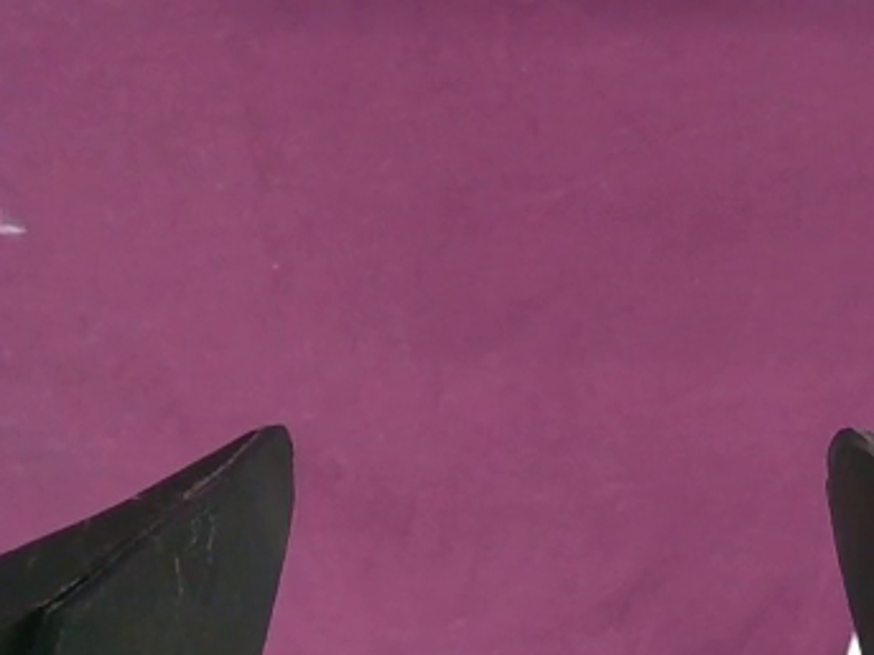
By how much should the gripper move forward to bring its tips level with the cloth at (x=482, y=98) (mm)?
115 millimetres
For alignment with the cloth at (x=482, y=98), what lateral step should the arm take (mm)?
left by 19 millimetres
